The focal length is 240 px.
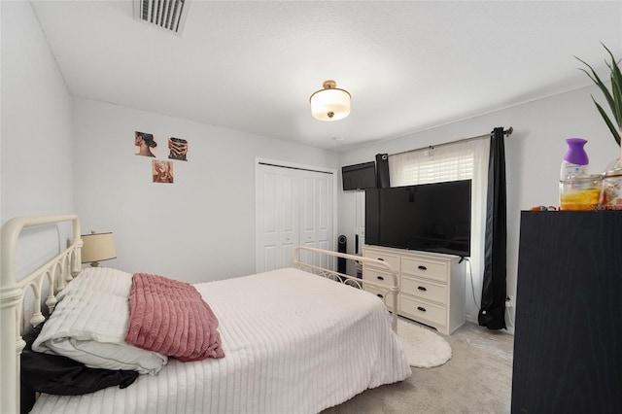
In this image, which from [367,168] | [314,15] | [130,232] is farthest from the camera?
[367,168]

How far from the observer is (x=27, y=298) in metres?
1.09

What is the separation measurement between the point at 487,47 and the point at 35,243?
2821 mm

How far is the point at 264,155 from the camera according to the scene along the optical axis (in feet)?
11.5

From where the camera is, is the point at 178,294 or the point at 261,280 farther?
the point at 261,280

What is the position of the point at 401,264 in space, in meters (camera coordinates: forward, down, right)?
(2.96, 0.71, 1.11)

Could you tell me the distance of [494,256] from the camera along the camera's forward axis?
253 centimetres

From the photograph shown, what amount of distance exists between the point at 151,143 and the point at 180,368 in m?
2.43

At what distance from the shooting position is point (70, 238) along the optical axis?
6.39 ft

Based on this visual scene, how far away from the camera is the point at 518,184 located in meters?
2.50

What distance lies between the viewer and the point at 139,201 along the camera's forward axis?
2.57 m

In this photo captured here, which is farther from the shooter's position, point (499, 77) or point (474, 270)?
point (474, 270)

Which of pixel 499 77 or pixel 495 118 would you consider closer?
pixel 499 77

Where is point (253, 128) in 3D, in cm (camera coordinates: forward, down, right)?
(317, -102, -76)

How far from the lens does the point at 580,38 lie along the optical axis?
1489mm

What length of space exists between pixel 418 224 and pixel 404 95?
1477mm

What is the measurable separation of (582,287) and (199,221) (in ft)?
10.1

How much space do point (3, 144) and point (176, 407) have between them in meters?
1.22

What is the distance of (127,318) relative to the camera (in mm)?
1069

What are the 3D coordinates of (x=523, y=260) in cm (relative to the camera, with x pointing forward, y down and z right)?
(89, 20, 78)

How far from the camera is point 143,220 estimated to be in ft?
8.47

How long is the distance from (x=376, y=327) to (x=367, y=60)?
1.86 m

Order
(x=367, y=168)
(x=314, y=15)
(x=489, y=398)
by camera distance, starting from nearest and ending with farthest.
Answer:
(x=314, y=15) < (x=489, y=398) < (x=367, y=168)
